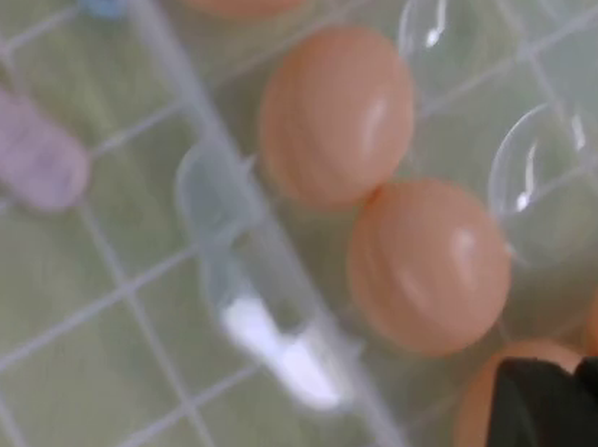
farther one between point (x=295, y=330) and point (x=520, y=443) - point (x=295, y=330)
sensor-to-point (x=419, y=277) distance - 0.248 meters
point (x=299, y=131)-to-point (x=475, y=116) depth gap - 0.043 meters
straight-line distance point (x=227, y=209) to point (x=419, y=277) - 0.068 meters
